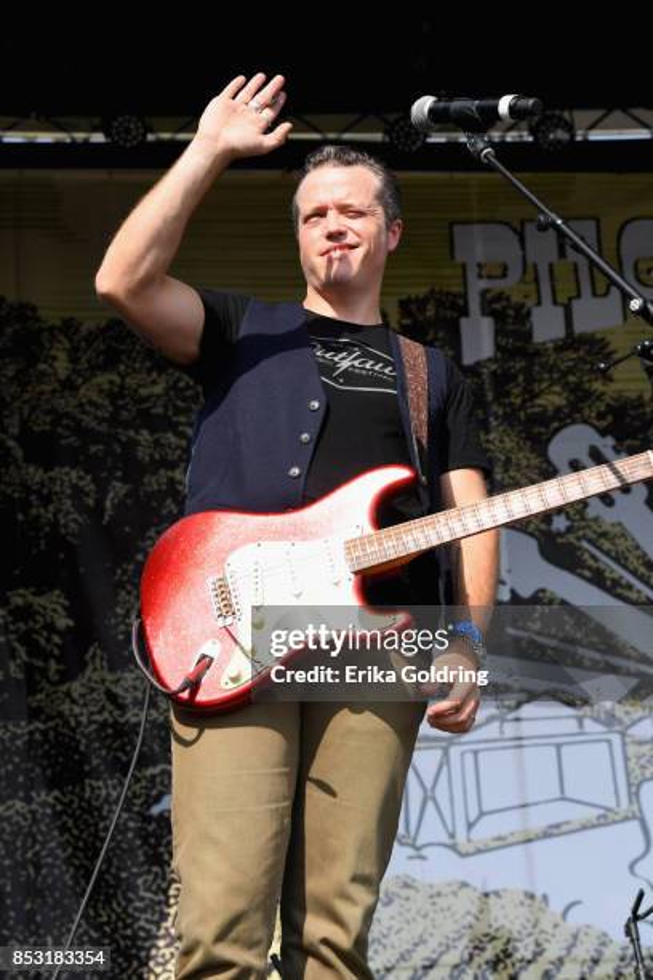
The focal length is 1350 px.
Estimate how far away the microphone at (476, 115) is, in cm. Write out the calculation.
Edge pixels: (409, 113), (543, 111)
Physical span parallel to the image plane ≈ 27.1 cm
Apparent span = sqrt((543 - 409)^2 + (113 - 111)^2) = 134 px
Depth = focal length * physical span / apparent span = 1350 * 27.1 / 134 = 273.0 cm
